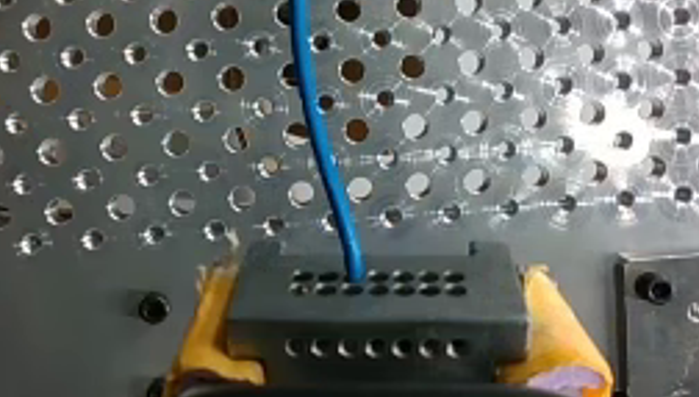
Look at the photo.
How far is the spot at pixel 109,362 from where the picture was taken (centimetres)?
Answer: 28.6
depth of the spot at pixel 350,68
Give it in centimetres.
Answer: 28.0
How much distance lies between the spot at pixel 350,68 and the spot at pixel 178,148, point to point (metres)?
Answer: 0.063
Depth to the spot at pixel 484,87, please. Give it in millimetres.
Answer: 278
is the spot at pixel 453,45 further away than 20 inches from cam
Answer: Nope
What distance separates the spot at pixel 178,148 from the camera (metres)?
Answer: 0.279
